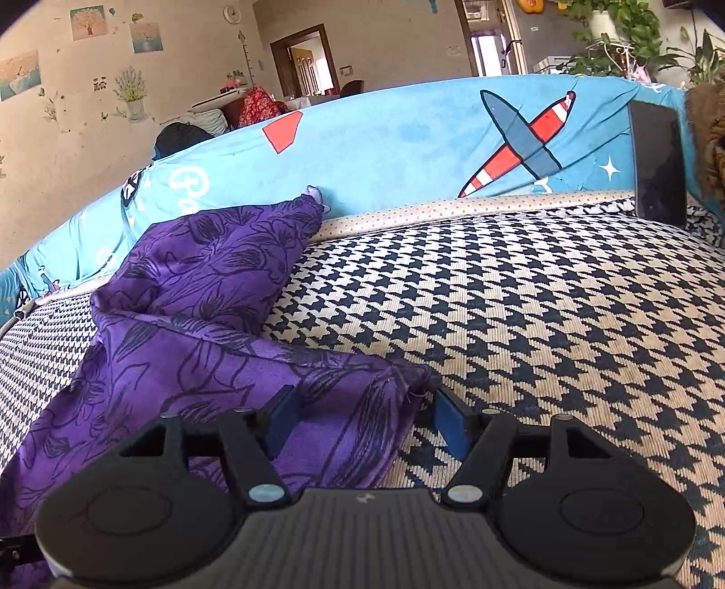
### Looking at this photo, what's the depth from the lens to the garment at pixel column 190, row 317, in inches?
It's roughly 8.3 inches from the lens.

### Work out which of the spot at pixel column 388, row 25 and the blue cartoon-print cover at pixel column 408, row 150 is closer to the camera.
The blue cartoon-print cover at pixel column 408, row 150 is closest.

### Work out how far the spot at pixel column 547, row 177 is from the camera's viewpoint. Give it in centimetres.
Its depth is about 33.5 centimetres.

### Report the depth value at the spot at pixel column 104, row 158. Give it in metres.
1.491 metres.

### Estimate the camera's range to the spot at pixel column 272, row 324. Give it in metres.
It's about 0.264 metres away.

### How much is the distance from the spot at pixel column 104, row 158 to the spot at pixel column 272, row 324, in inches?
Approximately 87.7 inches.

